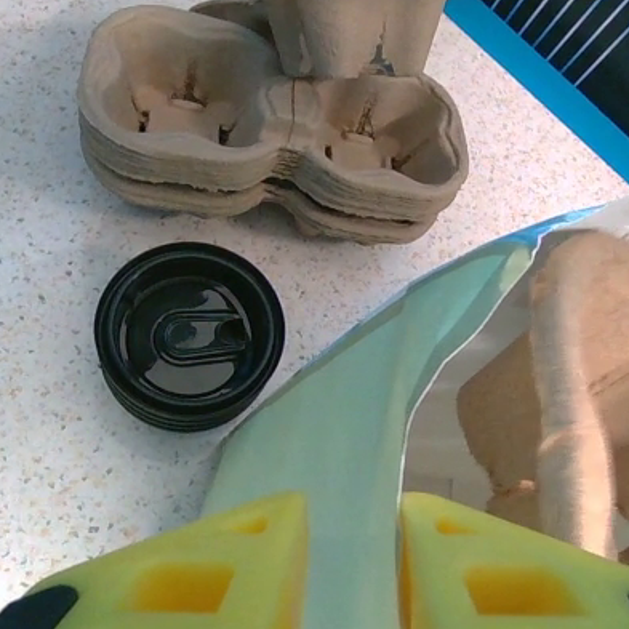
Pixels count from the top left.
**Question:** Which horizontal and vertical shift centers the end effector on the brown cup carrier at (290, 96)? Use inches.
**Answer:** 1.4 left / 0.6 up

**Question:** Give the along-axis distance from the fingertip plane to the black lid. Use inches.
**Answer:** 8.3

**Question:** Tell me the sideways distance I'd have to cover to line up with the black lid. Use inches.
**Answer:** 3.3 left

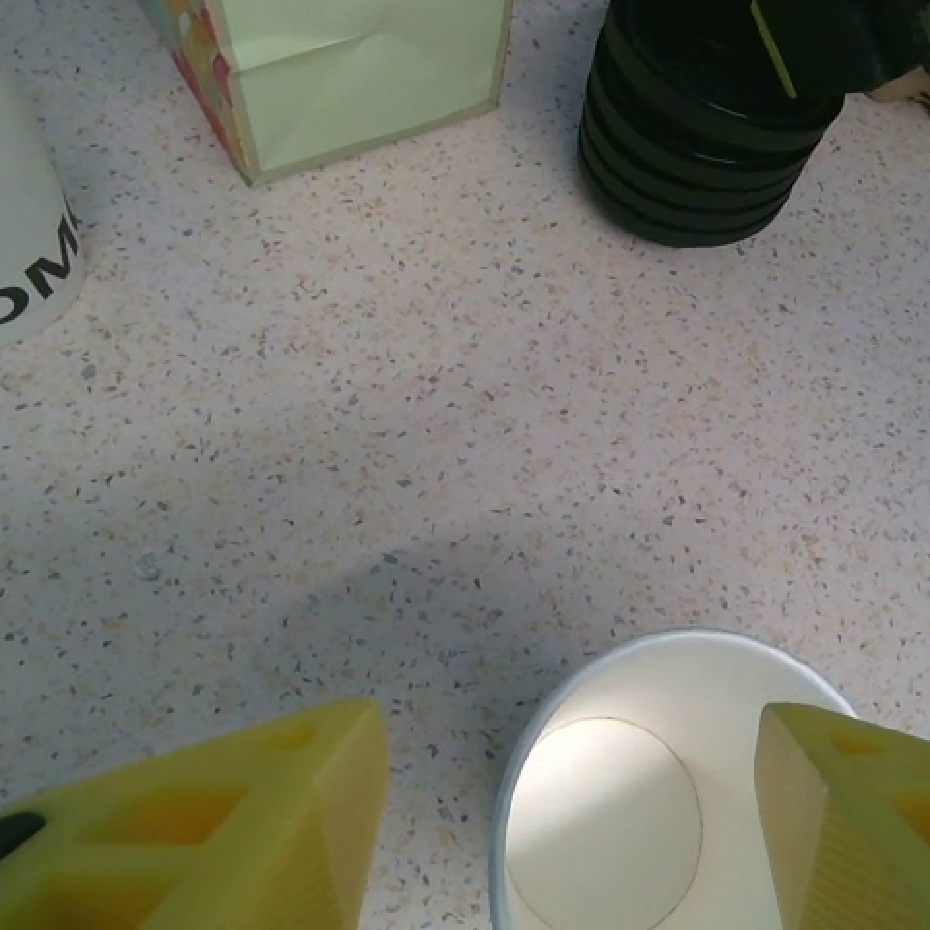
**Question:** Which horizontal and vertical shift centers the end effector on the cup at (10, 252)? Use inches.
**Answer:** 6.3 left / 1.2 up

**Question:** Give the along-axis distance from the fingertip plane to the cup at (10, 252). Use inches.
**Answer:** 5.8

